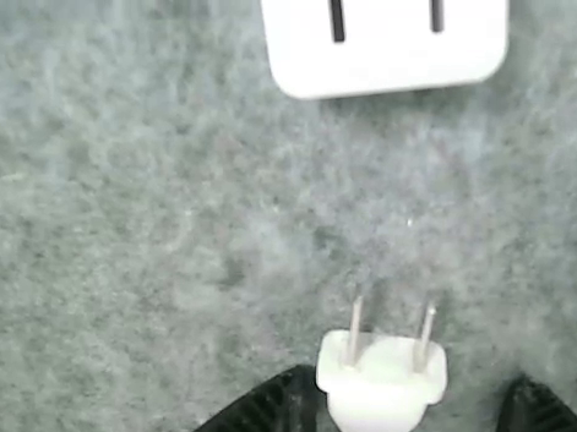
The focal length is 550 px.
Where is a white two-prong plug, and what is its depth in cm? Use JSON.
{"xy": [380, 381], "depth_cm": 10.8}
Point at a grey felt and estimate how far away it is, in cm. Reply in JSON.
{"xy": [170, 222], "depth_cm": 10.3}
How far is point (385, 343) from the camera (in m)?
0.112
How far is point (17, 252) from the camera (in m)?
0.107
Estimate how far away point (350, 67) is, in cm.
7.2
